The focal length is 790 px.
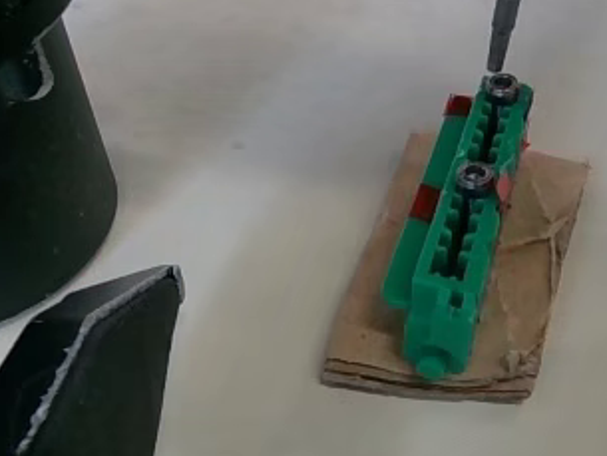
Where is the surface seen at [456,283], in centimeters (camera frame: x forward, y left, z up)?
(9.3, -1.8, -0.7)

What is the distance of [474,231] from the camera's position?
0.329 feet

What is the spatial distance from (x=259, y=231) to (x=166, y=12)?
0.07 meters

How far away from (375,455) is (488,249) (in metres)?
0.03

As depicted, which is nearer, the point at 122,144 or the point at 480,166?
the point at 480,166

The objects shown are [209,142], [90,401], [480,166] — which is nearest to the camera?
[90,401]

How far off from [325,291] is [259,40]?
0.07 metres

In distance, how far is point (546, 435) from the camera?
96 mm

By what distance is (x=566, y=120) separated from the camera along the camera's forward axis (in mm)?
140

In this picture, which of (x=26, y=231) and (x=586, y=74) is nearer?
(x=26, y=231)

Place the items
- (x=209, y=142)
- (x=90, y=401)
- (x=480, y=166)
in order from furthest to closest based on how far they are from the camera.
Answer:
(x=209, y=142), (x=480, y=166), (x=90, y=401)

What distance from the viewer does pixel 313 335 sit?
11.0cm

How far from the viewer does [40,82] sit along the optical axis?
0.312ft

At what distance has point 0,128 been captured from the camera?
0.10m

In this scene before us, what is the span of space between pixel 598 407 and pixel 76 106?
8.1 centimetres

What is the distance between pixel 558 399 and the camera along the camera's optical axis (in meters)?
0.10

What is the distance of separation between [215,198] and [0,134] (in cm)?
4.0

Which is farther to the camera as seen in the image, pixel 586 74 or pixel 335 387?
pixel 586 74

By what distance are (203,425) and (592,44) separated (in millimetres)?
110

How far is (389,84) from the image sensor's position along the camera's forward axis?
151 millimetres

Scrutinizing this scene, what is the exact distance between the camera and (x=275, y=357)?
10.8cm

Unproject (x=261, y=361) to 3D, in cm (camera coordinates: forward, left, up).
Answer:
(10.7, 0.5, -1.8)

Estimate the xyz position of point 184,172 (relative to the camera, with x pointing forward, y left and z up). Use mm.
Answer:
(136, 20, 9)
